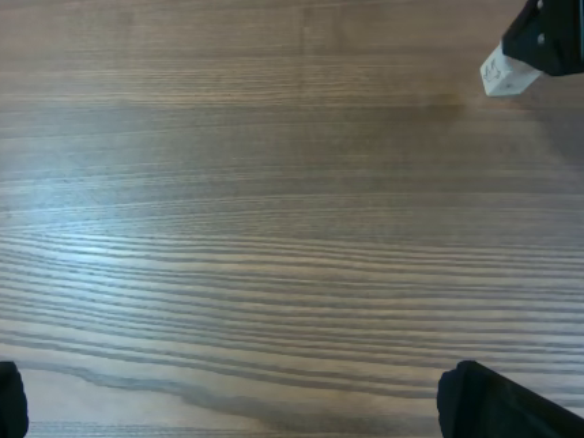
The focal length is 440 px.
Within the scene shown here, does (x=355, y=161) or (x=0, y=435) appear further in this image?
(x=355, y=161)

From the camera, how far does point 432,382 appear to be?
348mm

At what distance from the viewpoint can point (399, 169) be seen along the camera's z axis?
1.266 feet

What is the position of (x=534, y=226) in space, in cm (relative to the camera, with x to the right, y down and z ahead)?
(19.4, 0.6, 37.9)

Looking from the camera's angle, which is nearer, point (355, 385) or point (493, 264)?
point (355, 385)

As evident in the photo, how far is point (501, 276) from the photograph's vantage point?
36.9 cm

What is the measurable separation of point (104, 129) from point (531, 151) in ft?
1.211

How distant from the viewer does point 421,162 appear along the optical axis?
0.388m

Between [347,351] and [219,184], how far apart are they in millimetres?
172

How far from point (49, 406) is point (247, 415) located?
159mm

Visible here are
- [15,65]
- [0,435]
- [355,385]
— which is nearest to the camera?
[0,435]

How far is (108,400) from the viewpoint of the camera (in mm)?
332

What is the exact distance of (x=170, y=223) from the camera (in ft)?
1.202

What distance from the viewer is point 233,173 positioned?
1.243 feet

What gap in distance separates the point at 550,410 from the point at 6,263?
1.313ft

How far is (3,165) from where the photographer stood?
373 mm

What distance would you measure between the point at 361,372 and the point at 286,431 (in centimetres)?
7.3

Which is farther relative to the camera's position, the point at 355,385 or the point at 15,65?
the point at 15,65

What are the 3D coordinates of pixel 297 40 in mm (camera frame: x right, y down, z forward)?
(4, -164, 412)

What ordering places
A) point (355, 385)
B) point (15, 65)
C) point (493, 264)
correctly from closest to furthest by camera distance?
point (355, 385)
point (493, 264)
point (15, 65)

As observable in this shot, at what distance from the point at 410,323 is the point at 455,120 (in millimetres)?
178

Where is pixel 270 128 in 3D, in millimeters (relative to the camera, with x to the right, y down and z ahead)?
(-20, -79, 390)

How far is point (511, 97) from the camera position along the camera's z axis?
1.329ft
